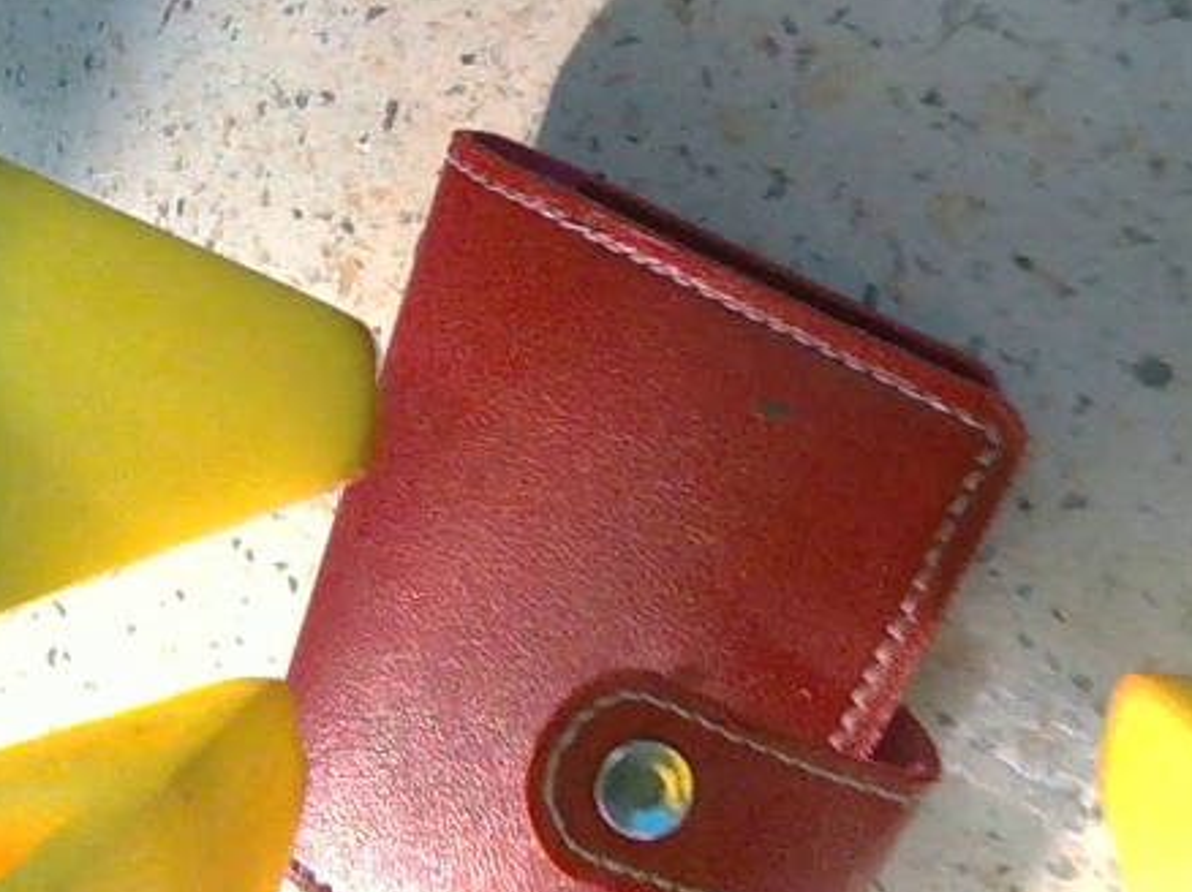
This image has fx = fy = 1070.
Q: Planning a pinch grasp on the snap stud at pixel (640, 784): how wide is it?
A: approx. 1.0 cm
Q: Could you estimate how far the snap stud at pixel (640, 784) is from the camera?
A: approx. 10.8 cm
